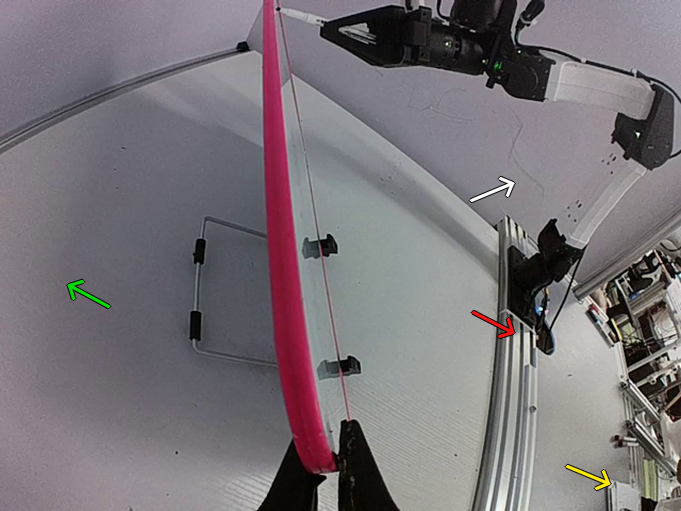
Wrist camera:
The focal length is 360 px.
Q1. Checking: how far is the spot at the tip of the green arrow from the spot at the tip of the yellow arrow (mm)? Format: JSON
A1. {"value_mm": 900}

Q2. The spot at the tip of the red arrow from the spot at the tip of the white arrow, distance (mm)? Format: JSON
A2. {"value_mm": 351}

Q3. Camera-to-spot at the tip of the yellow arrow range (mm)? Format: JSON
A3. {"value_mm": 453}

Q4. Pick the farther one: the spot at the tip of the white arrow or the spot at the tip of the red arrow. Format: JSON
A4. {"value": "spot at the tip of the white arrow"}

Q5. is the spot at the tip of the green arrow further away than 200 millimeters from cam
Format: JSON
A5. {"value": true}

